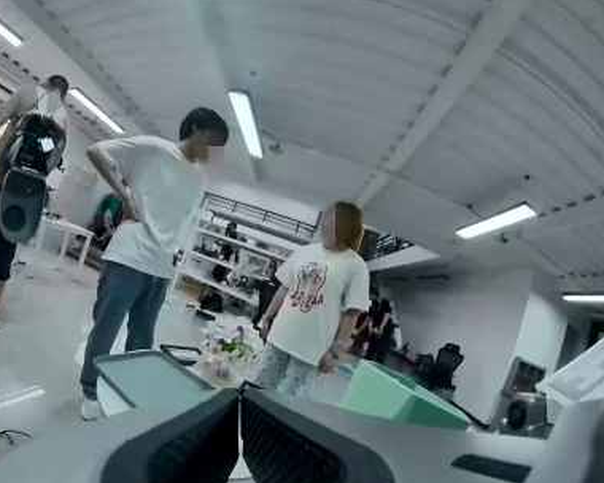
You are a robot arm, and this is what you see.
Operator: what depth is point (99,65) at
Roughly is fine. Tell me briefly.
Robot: Around 2.1 metres.
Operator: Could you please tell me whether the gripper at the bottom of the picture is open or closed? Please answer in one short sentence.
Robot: The gripper is closed.
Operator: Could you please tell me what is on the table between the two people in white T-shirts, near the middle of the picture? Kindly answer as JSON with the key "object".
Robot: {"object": "flowers"}
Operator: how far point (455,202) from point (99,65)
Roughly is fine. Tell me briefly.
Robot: Straight line: 4.9 metres.
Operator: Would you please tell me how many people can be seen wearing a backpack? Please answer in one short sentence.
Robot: One person can be seen wearing a backpack.
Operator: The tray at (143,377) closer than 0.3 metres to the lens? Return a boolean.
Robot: False
